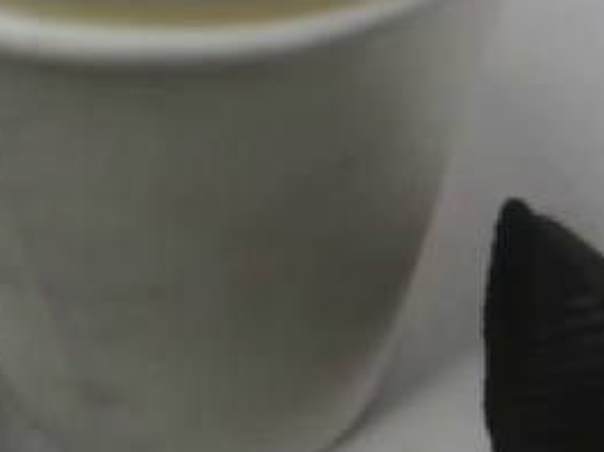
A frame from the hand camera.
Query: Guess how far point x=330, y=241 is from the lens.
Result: 9.6 centimeters.
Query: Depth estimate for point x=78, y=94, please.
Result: 7.1 centimeters.
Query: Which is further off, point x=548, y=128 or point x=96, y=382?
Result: Point x=548, y=128.
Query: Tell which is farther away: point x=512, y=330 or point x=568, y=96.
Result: Point x=568, y=96.
